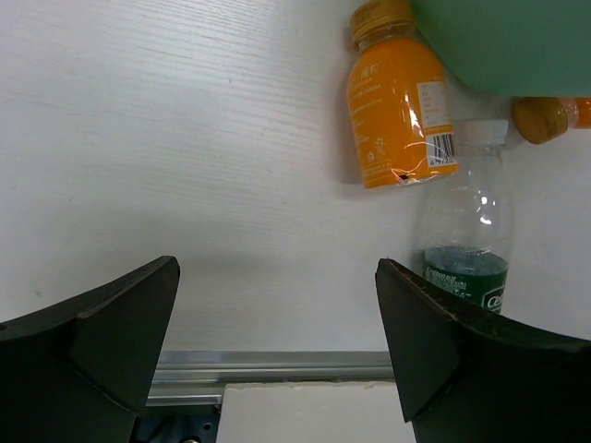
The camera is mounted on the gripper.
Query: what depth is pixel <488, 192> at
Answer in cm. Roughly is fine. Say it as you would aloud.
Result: twenty-seven centimetres
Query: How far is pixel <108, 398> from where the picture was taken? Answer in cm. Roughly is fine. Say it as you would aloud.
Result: ten centimetres
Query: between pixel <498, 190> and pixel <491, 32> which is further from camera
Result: pixel <498, 190>
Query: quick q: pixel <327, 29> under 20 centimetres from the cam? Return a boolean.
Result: false
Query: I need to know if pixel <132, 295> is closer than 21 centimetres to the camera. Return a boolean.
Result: true
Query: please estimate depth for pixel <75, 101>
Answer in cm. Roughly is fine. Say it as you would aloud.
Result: twenty-two centimetres
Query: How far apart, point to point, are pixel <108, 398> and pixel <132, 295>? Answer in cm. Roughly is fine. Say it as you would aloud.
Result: three centimetres
